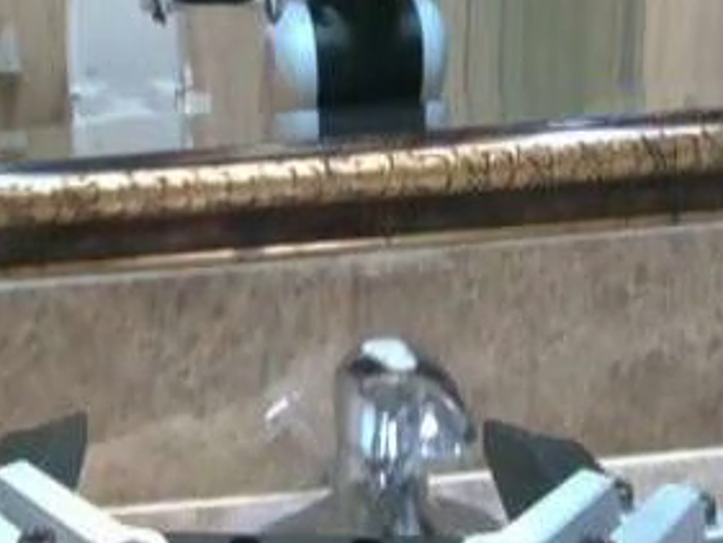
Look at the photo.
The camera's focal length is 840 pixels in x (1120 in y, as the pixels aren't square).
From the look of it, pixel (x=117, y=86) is 162.7cm from the camera.
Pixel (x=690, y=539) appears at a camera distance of 14.6cm.
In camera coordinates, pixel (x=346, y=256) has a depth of 36.3cm.
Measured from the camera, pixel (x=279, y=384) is 37.9cm away.
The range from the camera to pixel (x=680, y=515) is 14.0cm.
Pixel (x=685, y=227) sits 37.8cm from the camera.
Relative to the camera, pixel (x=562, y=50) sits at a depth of 231.4cm.
